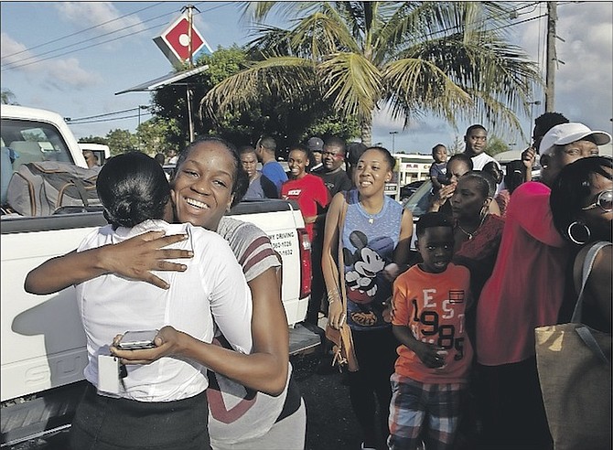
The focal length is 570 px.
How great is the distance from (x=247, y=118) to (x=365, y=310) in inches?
522

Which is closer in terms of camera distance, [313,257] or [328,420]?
[328,420]

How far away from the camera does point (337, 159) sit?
18.1 feet

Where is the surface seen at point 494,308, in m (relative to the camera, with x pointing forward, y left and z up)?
(2.43, -0.80, -0.35)

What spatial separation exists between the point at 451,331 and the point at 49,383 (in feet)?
6.00

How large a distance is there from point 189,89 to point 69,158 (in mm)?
12466

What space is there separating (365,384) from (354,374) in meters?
0.09

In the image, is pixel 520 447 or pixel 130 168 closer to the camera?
pixel 130 168

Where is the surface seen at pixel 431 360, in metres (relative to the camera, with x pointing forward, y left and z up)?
(2.62, -0.57, -0.62)

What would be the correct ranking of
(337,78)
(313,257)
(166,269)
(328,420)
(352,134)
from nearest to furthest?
(166,269), (328,420), (313,257), (337,78), (352,134)

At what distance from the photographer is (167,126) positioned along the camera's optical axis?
1822 centimetres

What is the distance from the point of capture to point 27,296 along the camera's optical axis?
237 centimetres

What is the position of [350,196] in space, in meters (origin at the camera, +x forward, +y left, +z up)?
(3.29, -0.25, 0.16)

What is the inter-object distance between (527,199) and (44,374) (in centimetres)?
216

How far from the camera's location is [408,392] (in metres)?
2.70

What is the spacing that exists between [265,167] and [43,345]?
3.73 m

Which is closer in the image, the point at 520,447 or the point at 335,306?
the point at 520,447

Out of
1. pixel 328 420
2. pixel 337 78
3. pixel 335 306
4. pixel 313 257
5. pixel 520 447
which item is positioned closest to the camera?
pixel 520 447

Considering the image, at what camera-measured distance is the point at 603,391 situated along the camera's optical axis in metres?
1.71

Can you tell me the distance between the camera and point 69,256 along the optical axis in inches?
64.1

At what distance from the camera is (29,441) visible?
2428 millimetres

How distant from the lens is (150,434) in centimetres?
154

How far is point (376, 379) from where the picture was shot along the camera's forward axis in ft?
10.5
